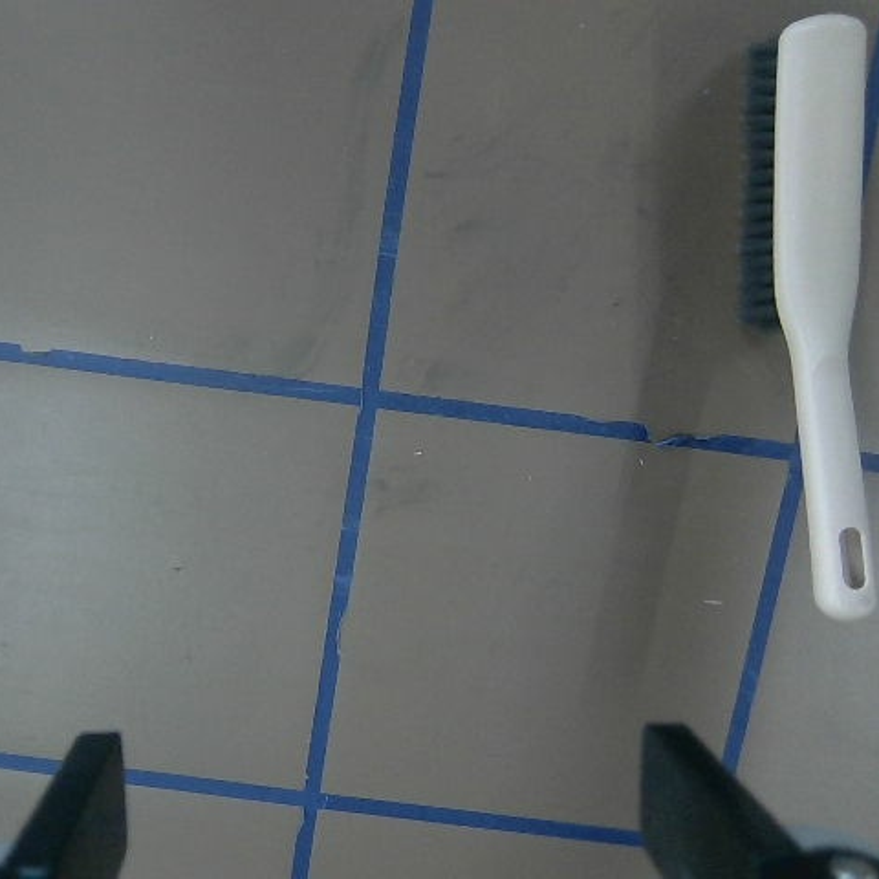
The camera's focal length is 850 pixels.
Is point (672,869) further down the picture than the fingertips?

Yes

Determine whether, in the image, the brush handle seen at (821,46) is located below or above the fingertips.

Above

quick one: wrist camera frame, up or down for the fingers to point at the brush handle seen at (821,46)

Up

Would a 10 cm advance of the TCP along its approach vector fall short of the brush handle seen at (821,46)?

Yes

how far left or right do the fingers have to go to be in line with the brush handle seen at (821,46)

Right 21.5 cm

